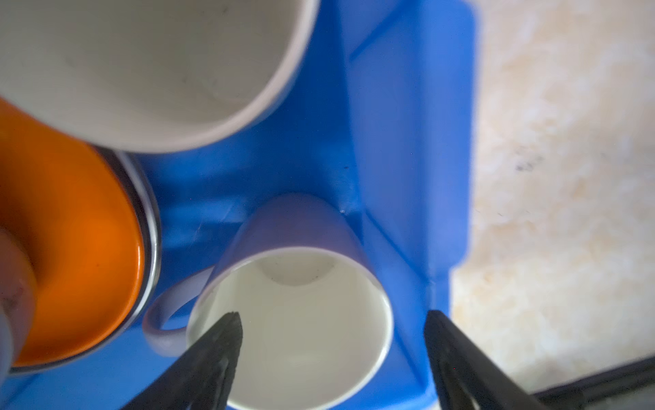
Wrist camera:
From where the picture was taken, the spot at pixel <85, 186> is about 120 millimeters away.
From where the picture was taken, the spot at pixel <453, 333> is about 77 millimeters away.
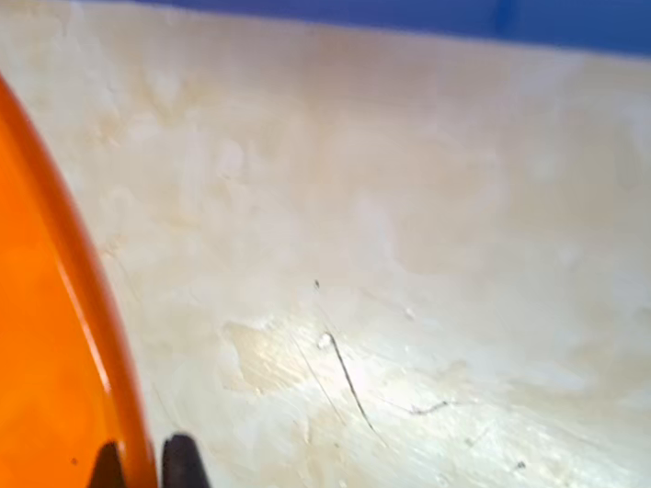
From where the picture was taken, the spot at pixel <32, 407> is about 134 millimeters away.
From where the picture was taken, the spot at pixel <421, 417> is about 257 millimeters away.
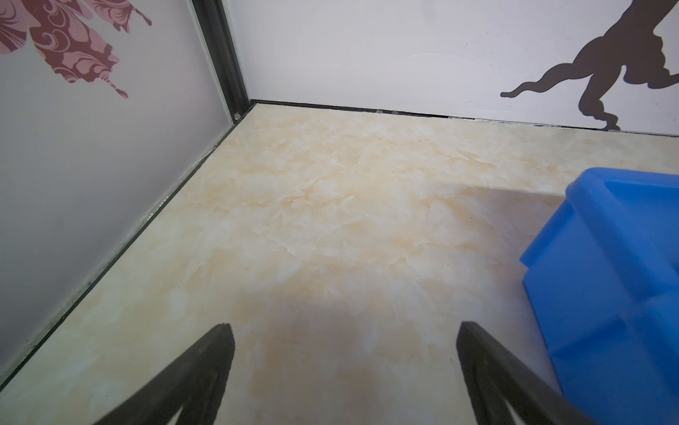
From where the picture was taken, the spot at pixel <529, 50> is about 346 millimeters away.
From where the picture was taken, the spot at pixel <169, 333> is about 172 millimeters away.
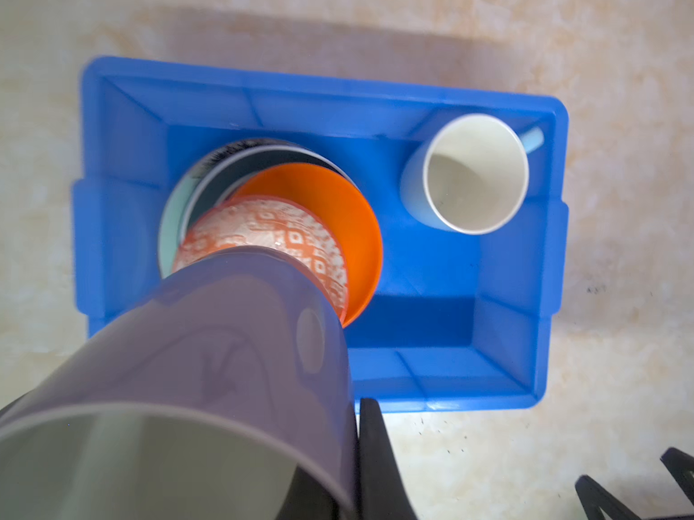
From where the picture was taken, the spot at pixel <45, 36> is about 272 millimeters away.
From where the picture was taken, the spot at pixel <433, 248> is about 347 millimeters away.
